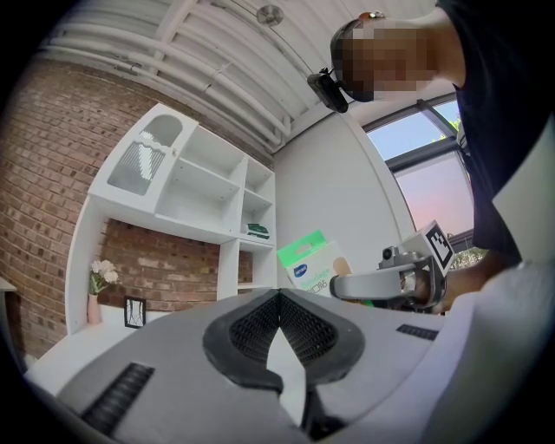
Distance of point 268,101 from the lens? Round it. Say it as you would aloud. one hundred thirty-one centimetres
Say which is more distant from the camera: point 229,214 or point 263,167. point 263,167
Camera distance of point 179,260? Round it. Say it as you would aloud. sixty-seven centimetres
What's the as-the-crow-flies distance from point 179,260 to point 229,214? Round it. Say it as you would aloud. forty-three centimetres
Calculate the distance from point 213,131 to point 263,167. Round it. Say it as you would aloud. seventy-seven centimetres
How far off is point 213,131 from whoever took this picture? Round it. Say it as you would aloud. one hundred sixteen centimetres
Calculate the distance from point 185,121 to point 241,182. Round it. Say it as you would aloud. fifty-four centimetres
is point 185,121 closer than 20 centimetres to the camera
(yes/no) no
